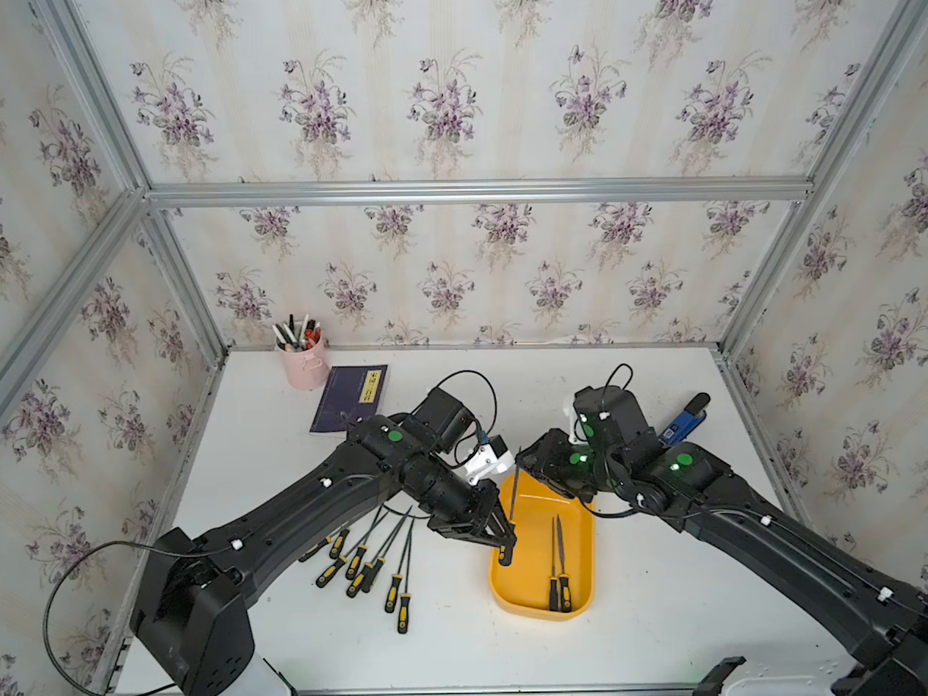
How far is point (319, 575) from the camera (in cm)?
88.5
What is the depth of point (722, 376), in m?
1.208
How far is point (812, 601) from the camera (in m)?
0.462
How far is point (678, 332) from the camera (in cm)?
127.1
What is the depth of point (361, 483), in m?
0.526
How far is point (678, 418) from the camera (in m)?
1.058
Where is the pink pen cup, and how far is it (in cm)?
(303, 347), 105.6 cm
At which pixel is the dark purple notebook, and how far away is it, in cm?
(367, 381), 114.4 cm
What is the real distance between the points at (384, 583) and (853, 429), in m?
0.836
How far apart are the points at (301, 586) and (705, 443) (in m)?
0.812
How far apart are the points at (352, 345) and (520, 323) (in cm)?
39.5
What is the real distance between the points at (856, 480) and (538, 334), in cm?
65.9
